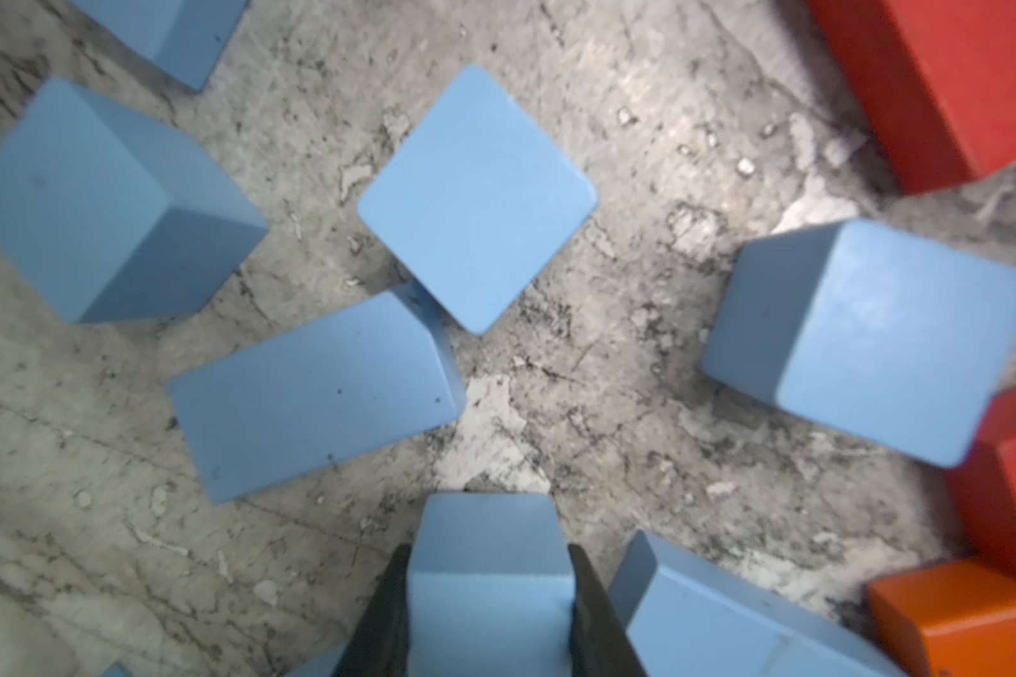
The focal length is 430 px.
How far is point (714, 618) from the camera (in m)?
0.083
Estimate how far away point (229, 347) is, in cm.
10.1
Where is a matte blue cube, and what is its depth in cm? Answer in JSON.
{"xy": [480, 198], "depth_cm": 6.5}
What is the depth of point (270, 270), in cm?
9.9
